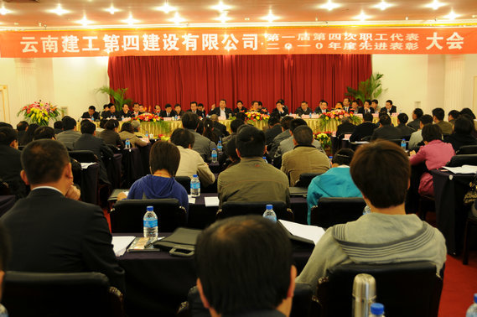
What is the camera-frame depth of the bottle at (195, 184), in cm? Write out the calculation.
Edge pixels: (195, 174), (195, 197)
True size parallel to the image plane ≈ 16.7 cm
Size in pixels = 197 − 174 = 23 px
Focal length ≈ 520 px
Distance from the camera = focal length × true size / size in pixels = 520 × 16.7 / 23 = 377.6 cm
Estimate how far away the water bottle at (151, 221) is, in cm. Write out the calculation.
Edge pixels: (150, 205), (151, 242)
True size parallel to the image plane ≈ 17.6 cm
Size in pixels = √((151 − 150)² + (242 − 205)²) = 37 px
Distance from the camera = focal length × true size / size in pixels = 520 × 17.6 / 37 = 247.4 cm
